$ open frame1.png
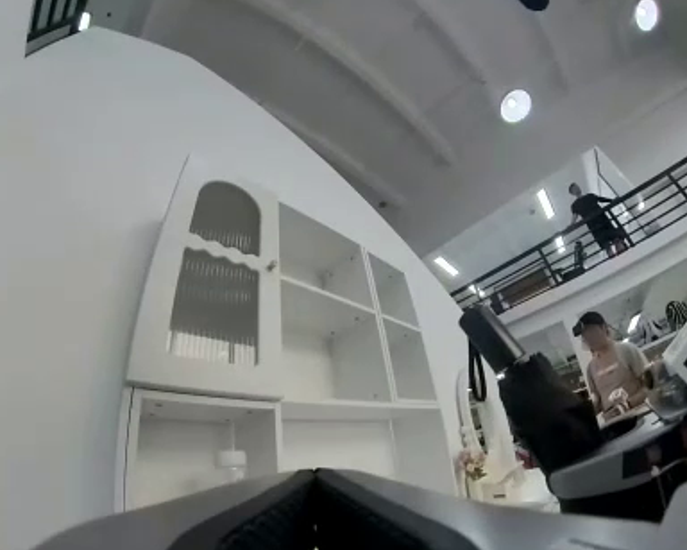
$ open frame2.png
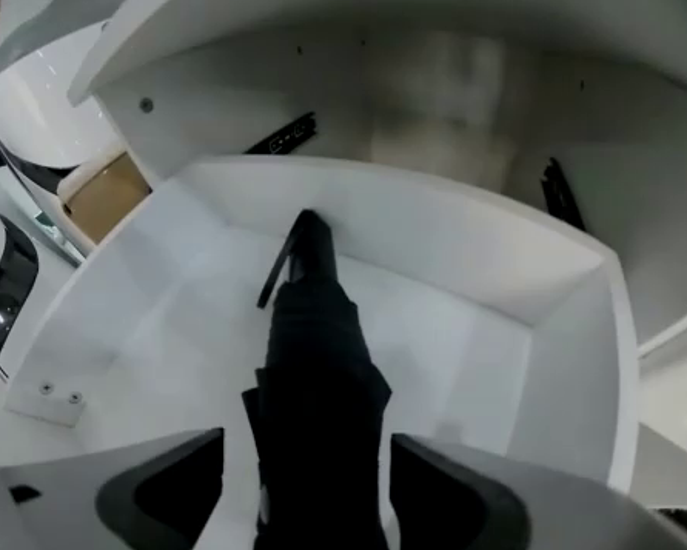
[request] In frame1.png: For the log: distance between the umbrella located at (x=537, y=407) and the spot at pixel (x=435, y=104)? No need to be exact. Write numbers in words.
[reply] Five thousand seven hundred six millimetres.
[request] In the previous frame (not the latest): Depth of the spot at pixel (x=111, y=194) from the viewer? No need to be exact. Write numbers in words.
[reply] Seven hundred twenty-seven millimetres.
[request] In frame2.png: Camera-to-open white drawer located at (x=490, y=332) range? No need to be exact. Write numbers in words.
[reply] One hundred sixty-six millimetres.
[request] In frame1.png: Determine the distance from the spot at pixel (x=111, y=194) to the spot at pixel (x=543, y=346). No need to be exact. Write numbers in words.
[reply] Five thousand eight hundred six millimetres.
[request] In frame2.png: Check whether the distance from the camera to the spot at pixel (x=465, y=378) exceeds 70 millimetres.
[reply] Yes.
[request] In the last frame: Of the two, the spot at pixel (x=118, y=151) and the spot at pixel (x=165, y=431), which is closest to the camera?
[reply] The spot at pixel (x=165, y=431).
